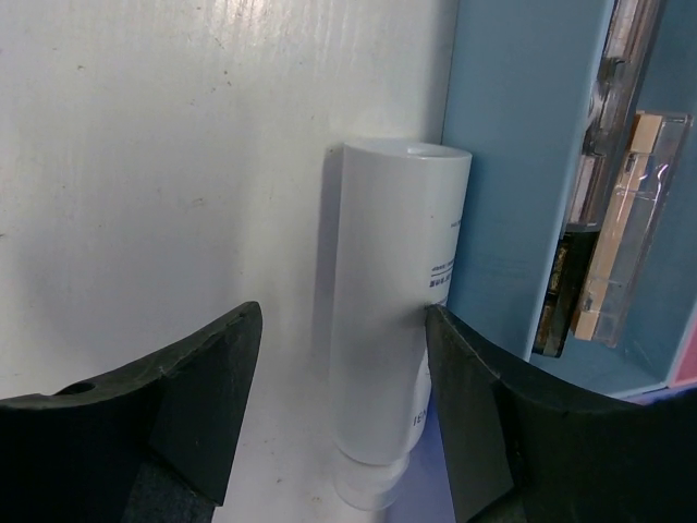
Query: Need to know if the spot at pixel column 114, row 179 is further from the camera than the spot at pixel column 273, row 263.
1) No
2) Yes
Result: 1
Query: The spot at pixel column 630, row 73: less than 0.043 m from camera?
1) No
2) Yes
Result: 1
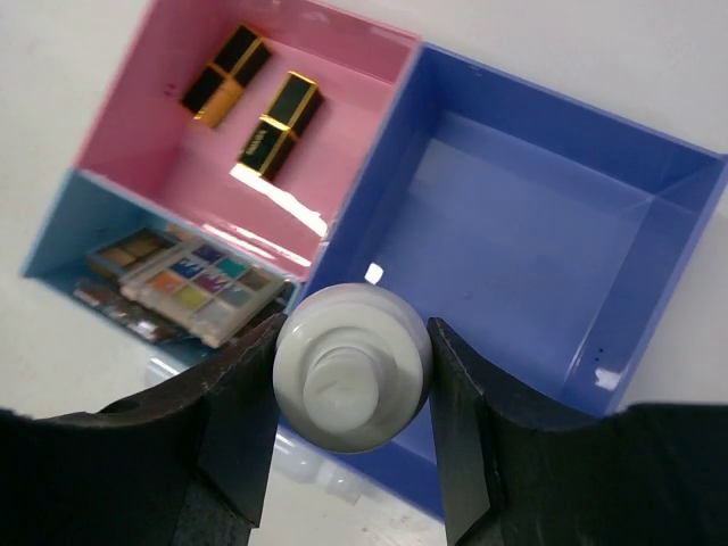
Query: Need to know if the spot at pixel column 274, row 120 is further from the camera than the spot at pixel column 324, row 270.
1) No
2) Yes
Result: 2
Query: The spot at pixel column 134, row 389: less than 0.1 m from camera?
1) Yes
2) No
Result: 2
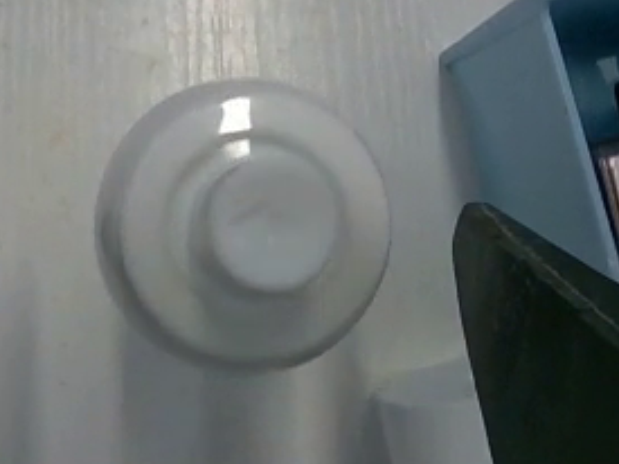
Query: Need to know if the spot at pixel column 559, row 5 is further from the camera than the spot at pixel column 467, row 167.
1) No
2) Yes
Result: 1
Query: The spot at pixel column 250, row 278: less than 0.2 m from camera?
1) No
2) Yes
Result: 2
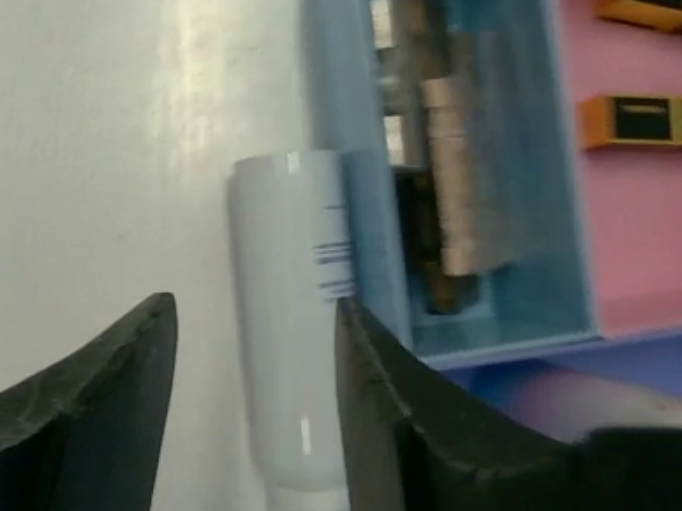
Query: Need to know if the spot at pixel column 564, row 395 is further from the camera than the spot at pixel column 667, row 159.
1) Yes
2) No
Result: 2
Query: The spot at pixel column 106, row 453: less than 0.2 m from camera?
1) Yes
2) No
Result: 1
